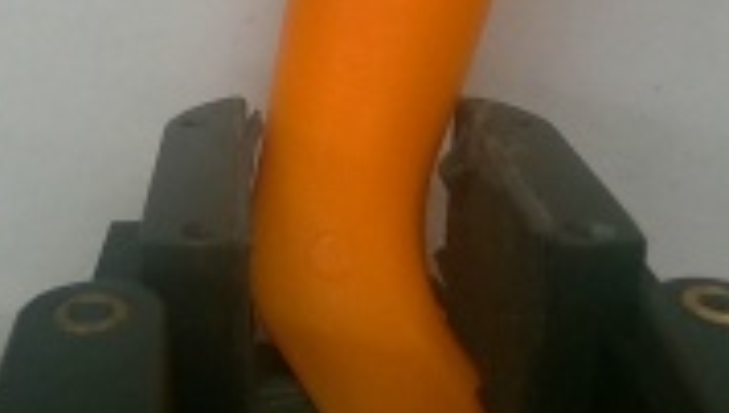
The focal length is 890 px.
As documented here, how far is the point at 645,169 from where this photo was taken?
0.388 ft

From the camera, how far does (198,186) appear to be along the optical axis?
82mm

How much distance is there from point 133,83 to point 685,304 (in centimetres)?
7.7

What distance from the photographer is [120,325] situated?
68mm

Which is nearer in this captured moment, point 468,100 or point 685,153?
point 468,100

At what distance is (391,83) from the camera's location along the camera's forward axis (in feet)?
0.29

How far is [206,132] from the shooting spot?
9.2 cm

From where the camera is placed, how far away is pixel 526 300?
0.08m

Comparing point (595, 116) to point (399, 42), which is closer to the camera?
point (399, 42)

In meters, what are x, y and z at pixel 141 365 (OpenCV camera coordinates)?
(-0.016, 0.012, 0.064)

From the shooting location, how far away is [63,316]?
70 mm

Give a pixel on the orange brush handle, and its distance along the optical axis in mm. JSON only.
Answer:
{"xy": [399, 104], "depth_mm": 89}

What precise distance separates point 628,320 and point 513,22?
0.06 meters

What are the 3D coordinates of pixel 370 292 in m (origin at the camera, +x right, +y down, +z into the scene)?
(0.000, 0.008, 0.087)

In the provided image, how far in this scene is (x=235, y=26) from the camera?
0.12 metres

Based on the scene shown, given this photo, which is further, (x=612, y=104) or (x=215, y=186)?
(x=612, y=104)

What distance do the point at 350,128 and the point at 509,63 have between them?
0.133 feet

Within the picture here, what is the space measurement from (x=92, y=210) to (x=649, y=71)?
76 mm
